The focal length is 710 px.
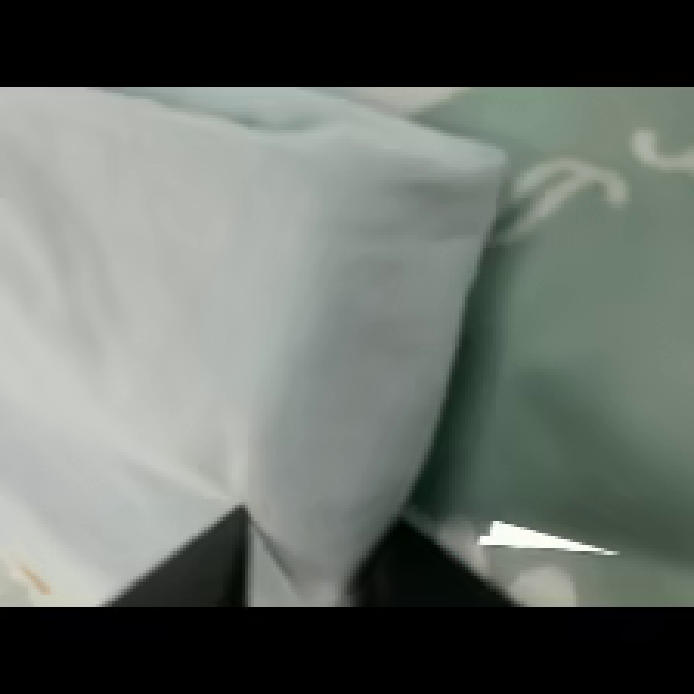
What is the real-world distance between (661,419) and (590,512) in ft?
0.089

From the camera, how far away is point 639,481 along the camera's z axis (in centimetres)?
13.0

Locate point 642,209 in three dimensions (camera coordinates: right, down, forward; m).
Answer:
(0.052, -0.027, 0.109)

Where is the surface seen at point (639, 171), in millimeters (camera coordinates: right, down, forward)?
(51, -32, 107)

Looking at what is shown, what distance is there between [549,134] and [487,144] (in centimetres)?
1.2

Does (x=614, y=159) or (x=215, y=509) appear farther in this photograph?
(x=215, y=509)

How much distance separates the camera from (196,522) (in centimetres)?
25.0

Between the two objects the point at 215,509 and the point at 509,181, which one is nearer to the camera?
the point at 509,181

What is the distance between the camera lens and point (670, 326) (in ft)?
0.374

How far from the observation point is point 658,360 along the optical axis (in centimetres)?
11.8

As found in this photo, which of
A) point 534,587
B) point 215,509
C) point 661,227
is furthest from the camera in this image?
point 215,509

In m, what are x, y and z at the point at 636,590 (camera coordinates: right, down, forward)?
(0.067, 0.041, 0.143)

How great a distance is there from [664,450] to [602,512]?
20 mm

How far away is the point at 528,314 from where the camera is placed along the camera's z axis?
131 mm

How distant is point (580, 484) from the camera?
139 millimetres

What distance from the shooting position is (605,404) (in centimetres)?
12.7

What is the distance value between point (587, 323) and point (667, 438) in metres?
0.024

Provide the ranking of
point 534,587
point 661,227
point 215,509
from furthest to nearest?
1. point 215,509
2. point 534,587
3. point 661,227

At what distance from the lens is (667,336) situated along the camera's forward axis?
4.52 inches

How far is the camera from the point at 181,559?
5.97 inches

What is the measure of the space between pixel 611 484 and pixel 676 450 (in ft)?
0.051
